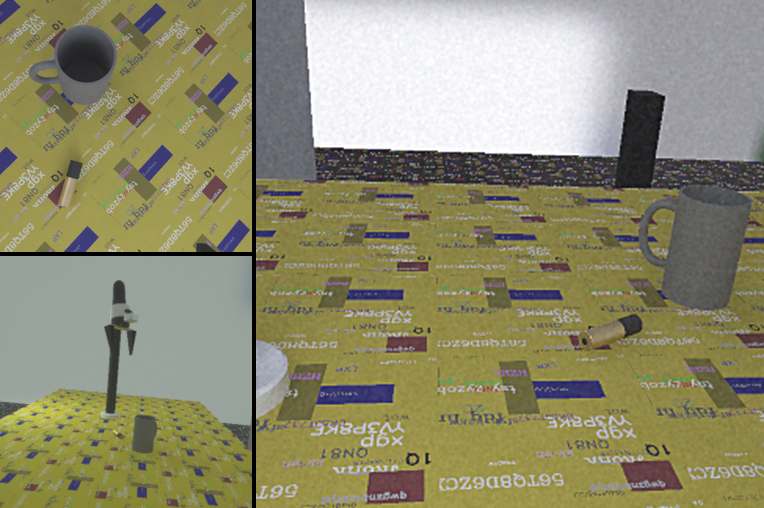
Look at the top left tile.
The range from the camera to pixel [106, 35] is 0.334 m.
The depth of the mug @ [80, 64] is 0.437 m.
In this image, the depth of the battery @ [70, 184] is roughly 0.398 m.
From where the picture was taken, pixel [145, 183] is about 0.434 m away.
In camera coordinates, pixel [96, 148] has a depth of 0.429 m.
